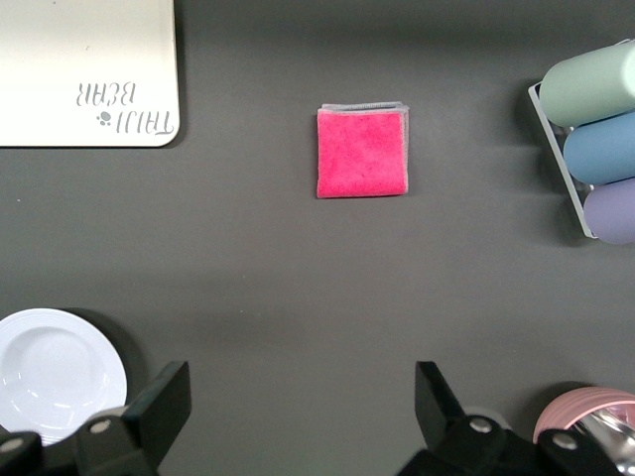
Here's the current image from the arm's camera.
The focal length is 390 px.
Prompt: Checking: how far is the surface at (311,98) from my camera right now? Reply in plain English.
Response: Its depth is about 51.1cm.

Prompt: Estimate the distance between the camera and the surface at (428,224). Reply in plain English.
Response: Approximately 53.4cm.

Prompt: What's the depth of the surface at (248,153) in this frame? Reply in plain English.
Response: Somewhere near 52.6cm.

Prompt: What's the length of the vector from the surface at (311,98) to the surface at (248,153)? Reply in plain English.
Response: ~11.2cm

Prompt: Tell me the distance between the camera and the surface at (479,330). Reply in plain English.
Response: Roughly 55.7cm.

